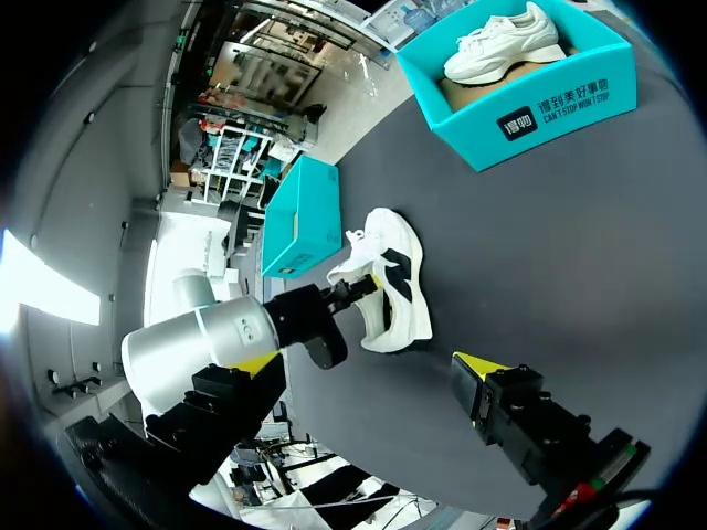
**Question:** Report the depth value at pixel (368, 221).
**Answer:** 48.7 cm.

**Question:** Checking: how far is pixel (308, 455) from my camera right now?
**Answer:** 164.1 cm.

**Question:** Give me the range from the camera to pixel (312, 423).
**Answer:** 73.2 cm.

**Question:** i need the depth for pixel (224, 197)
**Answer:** 389.3 cm.

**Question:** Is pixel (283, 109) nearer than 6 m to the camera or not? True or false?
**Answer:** True.

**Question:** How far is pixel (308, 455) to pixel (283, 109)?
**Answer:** 448.9 cm.

